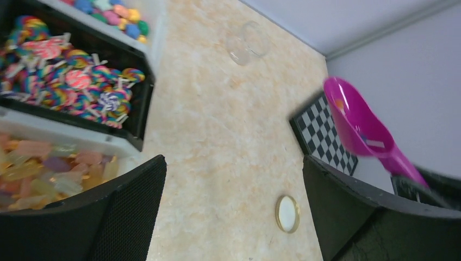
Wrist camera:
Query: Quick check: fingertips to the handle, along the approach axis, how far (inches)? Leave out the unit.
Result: 2.8
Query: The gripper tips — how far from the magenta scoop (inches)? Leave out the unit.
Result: 8.8
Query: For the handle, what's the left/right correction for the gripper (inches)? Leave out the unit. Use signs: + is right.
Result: 7.7
